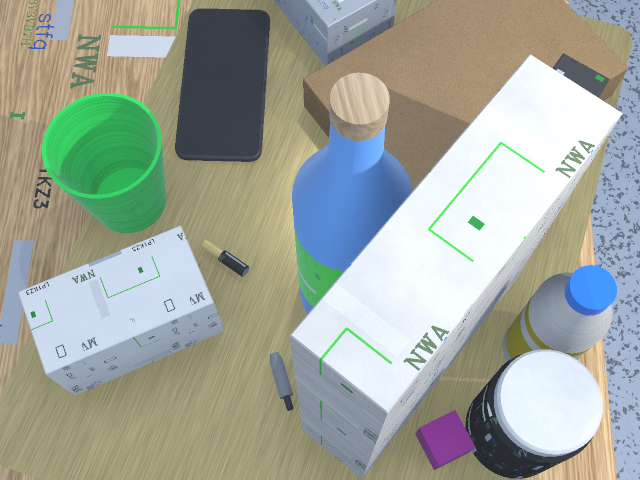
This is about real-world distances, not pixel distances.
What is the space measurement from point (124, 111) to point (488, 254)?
363 millimetres

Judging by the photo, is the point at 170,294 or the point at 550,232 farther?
the point at 550,232

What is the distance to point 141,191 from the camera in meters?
0.644

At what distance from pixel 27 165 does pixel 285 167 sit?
0.228 m

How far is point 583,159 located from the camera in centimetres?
43.9

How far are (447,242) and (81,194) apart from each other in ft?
1.037

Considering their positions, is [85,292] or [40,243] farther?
[40,243]

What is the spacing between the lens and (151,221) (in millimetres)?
717

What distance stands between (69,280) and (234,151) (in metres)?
0.193

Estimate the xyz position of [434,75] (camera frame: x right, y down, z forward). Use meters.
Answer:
(0.098, -0.141, 0.725)

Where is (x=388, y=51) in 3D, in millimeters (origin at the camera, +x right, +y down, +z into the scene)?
(60, -164, 734)

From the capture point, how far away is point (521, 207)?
42.9cm

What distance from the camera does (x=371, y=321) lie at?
0.407 meters

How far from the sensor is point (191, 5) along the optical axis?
2.655ft

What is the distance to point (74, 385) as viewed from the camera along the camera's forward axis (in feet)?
2.122

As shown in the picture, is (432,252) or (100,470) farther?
(100,470)

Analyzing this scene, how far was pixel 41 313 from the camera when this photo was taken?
2.019 ft

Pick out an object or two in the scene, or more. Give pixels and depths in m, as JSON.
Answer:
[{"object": "bottle", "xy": [345, 186], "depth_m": 0.479}, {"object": "phone", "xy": [223, 85], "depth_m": 0.766}]
